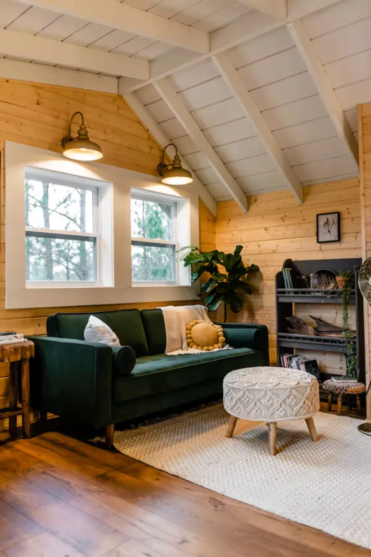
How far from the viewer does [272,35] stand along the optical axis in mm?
3287

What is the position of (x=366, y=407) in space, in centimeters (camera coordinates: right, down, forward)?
(138, 98, 346)

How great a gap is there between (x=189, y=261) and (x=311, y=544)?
316cm

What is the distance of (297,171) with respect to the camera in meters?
4.43

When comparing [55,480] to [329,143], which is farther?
[329,143]

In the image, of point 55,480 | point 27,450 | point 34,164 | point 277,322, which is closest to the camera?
point 55,480

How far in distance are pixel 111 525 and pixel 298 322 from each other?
9.03ft

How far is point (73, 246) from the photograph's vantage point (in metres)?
4.02

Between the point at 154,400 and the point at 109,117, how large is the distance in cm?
256

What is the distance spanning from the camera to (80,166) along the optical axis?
3879 millimetres

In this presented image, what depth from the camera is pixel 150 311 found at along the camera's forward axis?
4156 mm

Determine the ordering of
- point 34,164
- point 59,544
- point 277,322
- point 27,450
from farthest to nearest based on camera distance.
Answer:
1. point 277,322
2. point 34,164
3. point 27,450
4. point 59,544

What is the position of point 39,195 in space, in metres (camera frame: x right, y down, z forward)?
(-1.21, -0.69, 3.77)

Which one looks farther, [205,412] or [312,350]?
[312,350]

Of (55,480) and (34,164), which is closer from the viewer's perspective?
(55,480)

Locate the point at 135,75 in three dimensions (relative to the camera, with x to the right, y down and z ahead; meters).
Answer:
(-0.42, -1.72, 3.85)

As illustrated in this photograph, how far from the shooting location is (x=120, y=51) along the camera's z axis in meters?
3.68

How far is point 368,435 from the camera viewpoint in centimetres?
310

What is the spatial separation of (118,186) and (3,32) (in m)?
1.49

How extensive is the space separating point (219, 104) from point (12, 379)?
287cm

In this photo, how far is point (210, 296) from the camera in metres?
4.72

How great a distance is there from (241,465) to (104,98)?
10.7 feet

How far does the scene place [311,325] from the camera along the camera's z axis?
14.5ft
